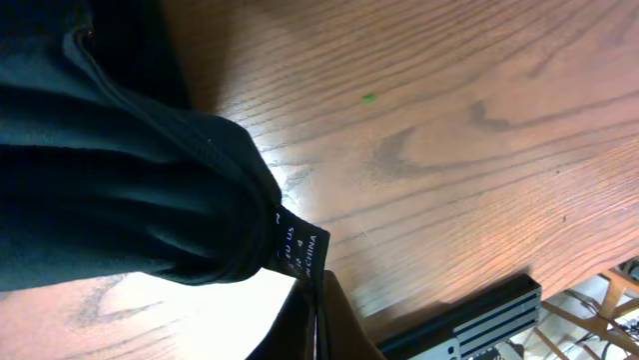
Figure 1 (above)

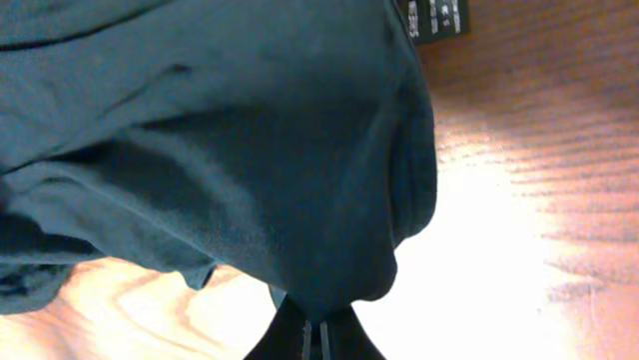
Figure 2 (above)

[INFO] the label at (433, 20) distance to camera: 13.4cm
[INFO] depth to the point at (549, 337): 14.5cm
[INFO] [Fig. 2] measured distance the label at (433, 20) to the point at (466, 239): 9.8cm
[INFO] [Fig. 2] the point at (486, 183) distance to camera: 14.1cm
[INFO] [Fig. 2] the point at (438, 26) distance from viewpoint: 13.3cm
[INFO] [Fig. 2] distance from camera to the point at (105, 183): 22.2cm
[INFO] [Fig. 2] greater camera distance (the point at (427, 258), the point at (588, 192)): the point at (427, 258)
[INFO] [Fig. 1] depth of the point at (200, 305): 24.3cm
